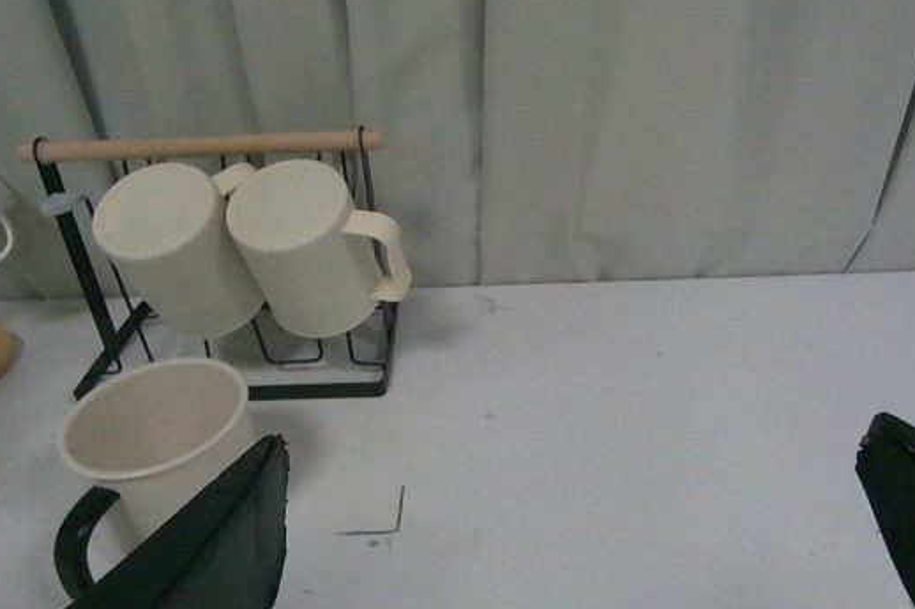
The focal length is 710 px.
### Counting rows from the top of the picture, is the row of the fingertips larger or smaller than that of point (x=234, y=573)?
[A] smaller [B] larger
[A] smaller

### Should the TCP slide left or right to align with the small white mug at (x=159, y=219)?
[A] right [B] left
[B] left

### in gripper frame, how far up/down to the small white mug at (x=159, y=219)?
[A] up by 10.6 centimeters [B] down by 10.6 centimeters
[B] down by 10.6 centimeters

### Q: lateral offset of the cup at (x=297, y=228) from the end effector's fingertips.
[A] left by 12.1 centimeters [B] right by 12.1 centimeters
[A] left by 12.1 centimeters

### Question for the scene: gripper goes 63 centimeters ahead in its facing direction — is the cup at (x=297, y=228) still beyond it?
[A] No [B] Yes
[A] No

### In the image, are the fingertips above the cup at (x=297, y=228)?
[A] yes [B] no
[B] no

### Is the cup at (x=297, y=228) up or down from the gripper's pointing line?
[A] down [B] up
[A] down

